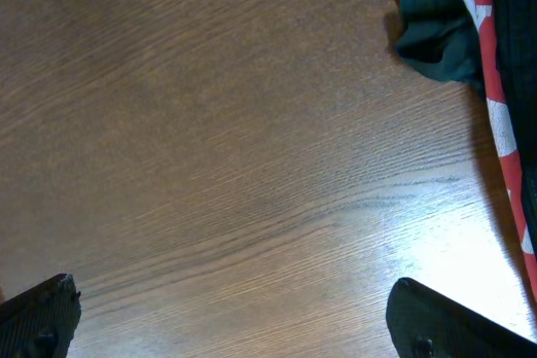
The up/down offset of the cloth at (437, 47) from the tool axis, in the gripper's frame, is 55 mm up.
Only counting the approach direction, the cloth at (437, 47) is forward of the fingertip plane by 167 mm.
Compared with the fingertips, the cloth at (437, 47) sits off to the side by 137 mm to the right.
